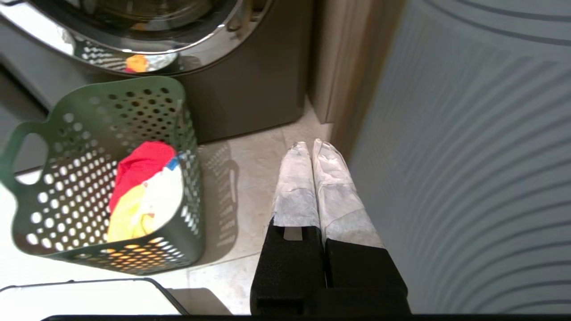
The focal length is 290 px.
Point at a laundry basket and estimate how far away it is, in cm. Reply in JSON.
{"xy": [117, 114], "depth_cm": 69.7}
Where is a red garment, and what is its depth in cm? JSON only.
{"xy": [151, 155], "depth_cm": 76.1}
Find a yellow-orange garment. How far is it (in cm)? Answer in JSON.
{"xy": [131, 223], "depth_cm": 67.2}
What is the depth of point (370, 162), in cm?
44.6
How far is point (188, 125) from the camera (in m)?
0.65
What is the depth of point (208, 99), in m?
0.76
